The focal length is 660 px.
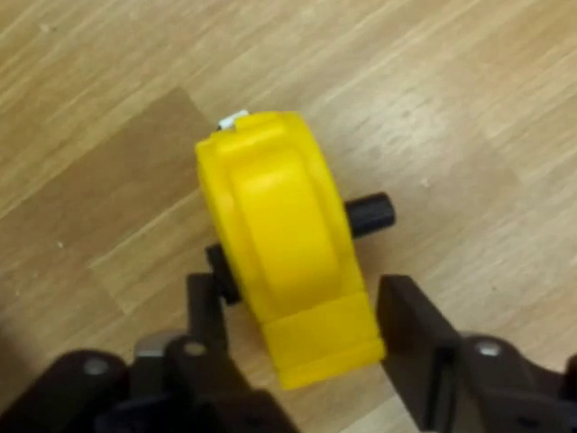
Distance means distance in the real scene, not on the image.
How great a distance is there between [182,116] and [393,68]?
62 millimetres

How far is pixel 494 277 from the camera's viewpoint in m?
0.200

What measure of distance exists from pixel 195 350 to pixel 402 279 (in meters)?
0.063

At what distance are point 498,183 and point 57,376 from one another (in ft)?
0.456

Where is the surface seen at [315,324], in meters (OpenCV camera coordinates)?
(0.006, 0.024, 0.149)

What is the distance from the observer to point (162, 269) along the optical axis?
192 millimetres

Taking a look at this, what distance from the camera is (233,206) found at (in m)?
0.143

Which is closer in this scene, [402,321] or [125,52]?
[402,321]

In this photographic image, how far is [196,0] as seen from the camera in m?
0.192

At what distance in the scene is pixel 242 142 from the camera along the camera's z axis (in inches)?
5.78

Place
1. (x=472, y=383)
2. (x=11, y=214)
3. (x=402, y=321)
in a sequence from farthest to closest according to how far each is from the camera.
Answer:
(x=11, y=214) → (x=402, y=321) → (x=472, y=383)

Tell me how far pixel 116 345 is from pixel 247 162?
8.0 centimetres

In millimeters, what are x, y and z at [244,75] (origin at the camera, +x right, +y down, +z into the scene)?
(-13, -41, 194)

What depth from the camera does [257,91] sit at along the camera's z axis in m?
0.194

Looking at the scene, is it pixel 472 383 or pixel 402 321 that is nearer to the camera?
pixel 472 383

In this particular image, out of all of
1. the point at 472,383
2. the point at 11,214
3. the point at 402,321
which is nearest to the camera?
the point at 472,383

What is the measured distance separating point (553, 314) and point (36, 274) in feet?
0.492

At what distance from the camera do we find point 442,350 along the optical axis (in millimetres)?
136

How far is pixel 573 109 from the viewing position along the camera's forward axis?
0.202m

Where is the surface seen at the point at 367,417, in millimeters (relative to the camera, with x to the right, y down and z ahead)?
(22, 59, 197)

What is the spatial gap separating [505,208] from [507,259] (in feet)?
0.047

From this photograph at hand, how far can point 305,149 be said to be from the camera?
147 mm
